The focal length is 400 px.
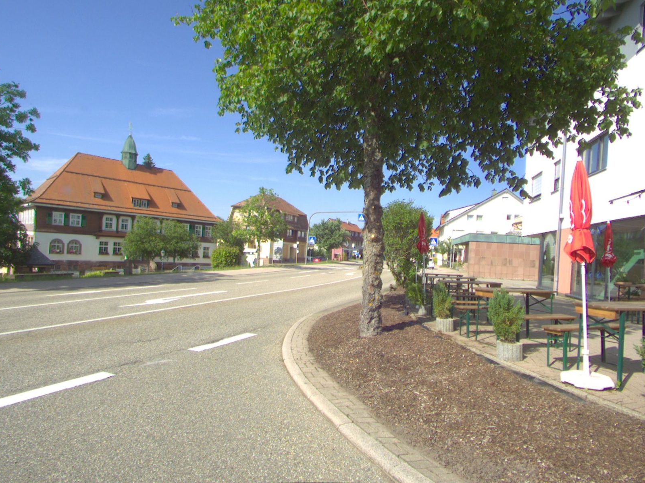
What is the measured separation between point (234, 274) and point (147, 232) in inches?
1323

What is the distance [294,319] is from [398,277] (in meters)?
8.08

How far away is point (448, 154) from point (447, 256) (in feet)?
204

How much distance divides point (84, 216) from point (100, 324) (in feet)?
184

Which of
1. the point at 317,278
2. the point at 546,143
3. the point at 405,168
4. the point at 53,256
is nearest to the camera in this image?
the point at 546,143

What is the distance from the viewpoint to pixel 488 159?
7858mm

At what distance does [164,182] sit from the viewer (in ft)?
224

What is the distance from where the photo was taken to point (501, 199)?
65002 millimetres

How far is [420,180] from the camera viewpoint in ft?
25.9

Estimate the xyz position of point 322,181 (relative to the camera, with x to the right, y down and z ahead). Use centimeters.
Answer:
(0, -134, 928)

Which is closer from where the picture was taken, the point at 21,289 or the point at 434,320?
the point at 434,320

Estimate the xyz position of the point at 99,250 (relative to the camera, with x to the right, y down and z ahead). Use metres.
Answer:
(-32.64, 1.22, 57.15)

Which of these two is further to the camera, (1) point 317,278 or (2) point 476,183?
(1) point 317,278

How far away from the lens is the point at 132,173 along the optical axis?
65166mm

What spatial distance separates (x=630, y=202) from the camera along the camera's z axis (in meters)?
11.3

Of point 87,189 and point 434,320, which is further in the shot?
point 87,189

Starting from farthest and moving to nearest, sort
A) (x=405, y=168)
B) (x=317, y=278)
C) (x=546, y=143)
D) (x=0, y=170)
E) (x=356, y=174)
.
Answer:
(x=317, y=278) → (x=0, y=170) → (x=405, y=168) → (x=356, y=174) → (x=546, y=143)

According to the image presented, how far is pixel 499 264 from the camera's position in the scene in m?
32.0

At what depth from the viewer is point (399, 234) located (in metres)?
17.3

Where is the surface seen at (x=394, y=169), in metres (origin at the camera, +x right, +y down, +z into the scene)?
(1.42, -1.37, 7.88)

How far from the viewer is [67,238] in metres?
54.1

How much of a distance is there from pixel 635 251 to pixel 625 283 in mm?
44999

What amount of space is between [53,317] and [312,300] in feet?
24.2
